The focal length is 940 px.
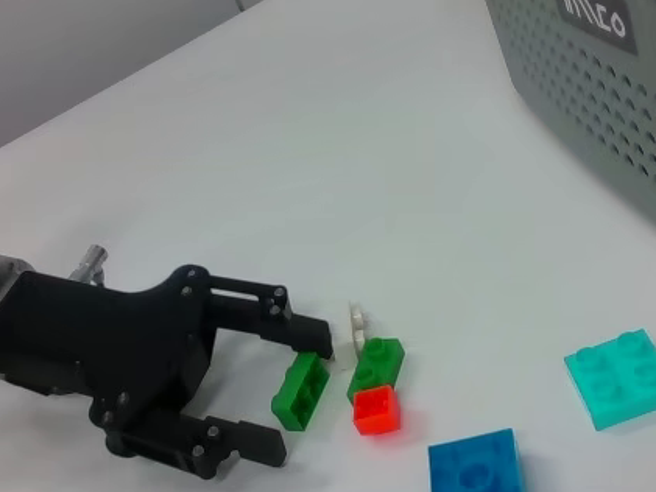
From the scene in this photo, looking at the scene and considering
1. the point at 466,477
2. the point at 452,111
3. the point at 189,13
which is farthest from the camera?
the point at 189,13

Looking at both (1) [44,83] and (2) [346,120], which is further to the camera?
(1) [44,83]

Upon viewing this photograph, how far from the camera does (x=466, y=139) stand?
52.1 cm

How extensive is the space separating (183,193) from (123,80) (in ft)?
0.74

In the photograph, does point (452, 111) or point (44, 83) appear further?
point (44, 83)

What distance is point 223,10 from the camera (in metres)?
0.85

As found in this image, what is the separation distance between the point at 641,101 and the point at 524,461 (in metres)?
0.14

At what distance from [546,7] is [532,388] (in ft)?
0.53

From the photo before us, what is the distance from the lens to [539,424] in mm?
353

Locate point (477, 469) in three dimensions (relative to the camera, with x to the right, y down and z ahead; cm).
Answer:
(5.3, 8.0, 33.3)

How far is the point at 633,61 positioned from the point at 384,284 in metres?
0.16

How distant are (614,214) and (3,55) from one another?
1.935 ft

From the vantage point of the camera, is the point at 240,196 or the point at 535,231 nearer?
the point at 535,231

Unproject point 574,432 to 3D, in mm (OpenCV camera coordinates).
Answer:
(91, 69, 344)

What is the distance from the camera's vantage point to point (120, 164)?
2.190ft

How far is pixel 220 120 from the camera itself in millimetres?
657

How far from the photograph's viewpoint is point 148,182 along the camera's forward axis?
0.63 metres

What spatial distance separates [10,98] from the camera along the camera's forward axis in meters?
0.85

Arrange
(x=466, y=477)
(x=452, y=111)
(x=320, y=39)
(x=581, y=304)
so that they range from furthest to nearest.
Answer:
(x=320, y=39) > (x=452, y=111) > (x=581, y=304) > (x=466, y=477)

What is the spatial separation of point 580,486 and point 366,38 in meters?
0.41

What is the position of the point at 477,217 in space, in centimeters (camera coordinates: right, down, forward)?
(7.4, -1.4, 46.4)

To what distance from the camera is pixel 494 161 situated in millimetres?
494

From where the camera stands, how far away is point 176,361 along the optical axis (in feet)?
1.25
